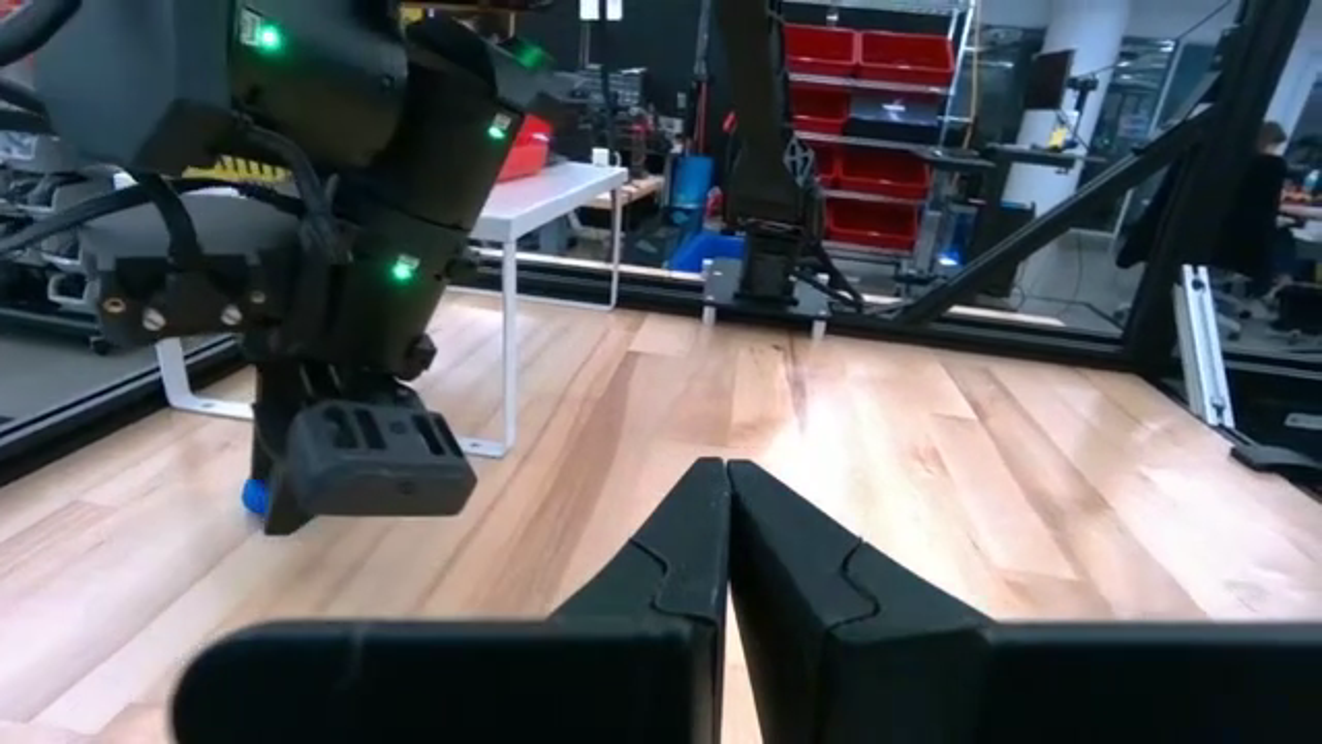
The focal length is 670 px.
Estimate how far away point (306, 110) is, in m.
0.17
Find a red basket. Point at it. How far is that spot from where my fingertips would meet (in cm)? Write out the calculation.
Where the fingertips would meet: at (728, 495), depth ≈ 11.0 cm
Red basket: at (901, 58), depth ≈ 366.4 cm
Ahead = object depth - fingertip depth = 366.4 - 11.0 = 355.4 cm
Right of the fingertips ≈ 128.5 cm
Down from the fingertips ≈ -177.7 cm
Straight-line distance = √(ahead² + right² + down²) = √(355.4² + 128.5² + (-177.7)²) = 417.6 cm
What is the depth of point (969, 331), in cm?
65.0
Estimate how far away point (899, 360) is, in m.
0.61
